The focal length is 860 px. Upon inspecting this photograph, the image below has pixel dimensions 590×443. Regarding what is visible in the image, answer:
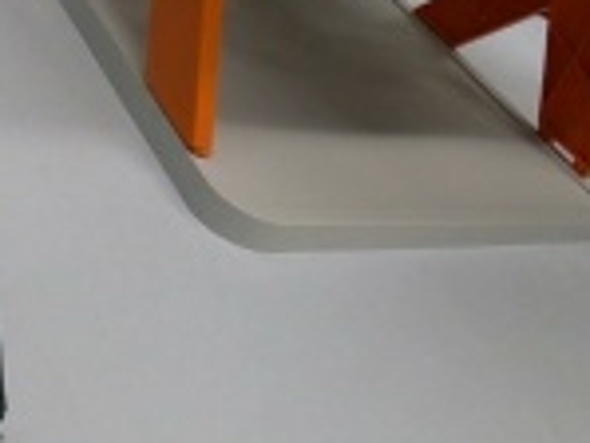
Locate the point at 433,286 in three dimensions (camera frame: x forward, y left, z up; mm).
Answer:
(307, -48, -23)

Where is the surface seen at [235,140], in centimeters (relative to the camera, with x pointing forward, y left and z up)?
(29.9, 2.1, 2.8)

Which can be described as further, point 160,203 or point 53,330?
point 160,203

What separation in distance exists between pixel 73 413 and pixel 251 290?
7.8 centimetres

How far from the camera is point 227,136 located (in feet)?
0.982

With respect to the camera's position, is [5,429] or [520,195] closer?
[5,429]

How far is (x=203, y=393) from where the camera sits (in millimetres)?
212

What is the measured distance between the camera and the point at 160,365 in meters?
0.212

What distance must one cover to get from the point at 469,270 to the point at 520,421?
7.3 centimetres

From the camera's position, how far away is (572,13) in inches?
17.28

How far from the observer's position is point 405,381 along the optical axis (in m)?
0.256

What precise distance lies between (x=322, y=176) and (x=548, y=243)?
0.416ft

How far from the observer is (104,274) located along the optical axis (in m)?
0.227

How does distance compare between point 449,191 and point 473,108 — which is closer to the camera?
point 449,191

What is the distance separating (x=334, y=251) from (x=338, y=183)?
32 mm

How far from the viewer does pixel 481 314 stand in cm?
30.7

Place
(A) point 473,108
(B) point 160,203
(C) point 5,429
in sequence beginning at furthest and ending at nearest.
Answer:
(A) point 473,108
(B) point 160,203
(C) point 5,429

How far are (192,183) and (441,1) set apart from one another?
0.280m

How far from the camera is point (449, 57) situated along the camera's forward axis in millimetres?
484

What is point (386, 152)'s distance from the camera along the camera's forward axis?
351mm

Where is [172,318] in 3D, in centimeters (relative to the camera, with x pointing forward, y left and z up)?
(22.7, 3.3, -2.6)

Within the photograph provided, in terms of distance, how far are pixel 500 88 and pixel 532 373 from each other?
0.258 meters

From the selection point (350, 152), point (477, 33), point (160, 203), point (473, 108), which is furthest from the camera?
point (477, 33)
